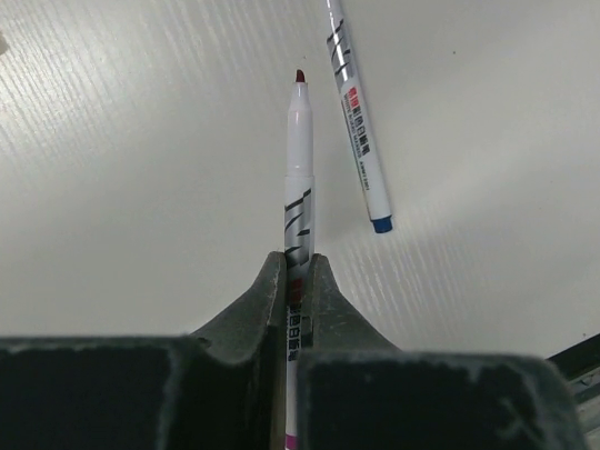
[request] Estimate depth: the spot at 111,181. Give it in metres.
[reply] 0.194 m from the camera.
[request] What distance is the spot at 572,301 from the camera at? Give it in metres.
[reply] The camera is 0.232 m from the spot at 572,301.
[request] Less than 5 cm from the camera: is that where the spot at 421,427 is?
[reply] Yes
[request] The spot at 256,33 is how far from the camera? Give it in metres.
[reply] It's about 0.190 m away.
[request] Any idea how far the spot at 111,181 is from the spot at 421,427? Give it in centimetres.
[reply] Somewhere around 19.1 cm.
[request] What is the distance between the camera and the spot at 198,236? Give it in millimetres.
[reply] About 203 mm from the camera.
